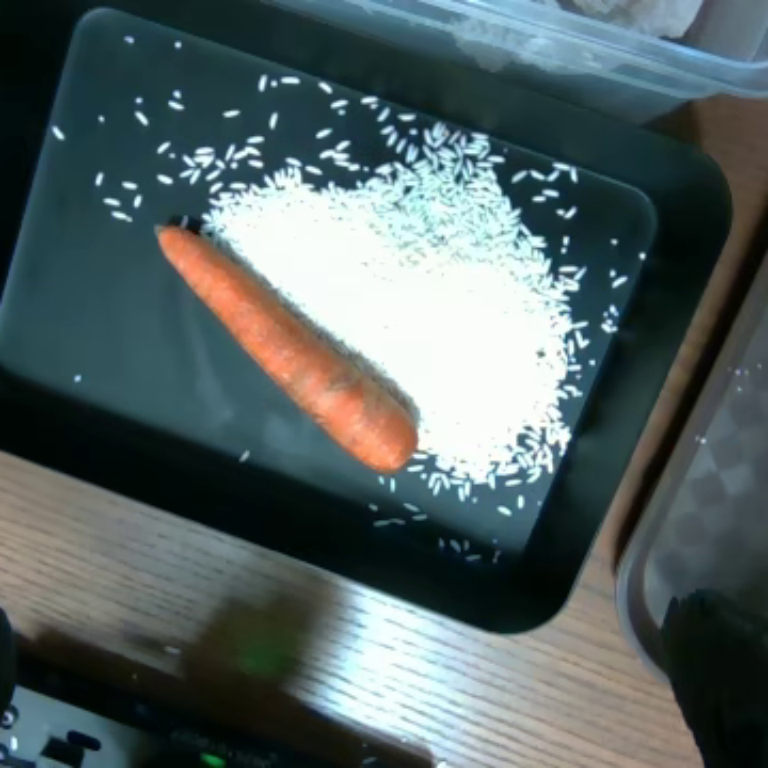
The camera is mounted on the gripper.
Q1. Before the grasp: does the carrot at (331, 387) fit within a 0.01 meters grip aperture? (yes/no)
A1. No.

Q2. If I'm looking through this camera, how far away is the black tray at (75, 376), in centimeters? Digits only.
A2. 30.2

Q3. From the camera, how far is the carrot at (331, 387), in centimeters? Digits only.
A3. 26.8

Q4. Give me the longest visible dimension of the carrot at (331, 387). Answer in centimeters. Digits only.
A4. 13.6

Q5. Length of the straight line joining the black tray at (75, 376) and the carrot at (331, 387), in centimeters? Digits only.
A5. 11.7

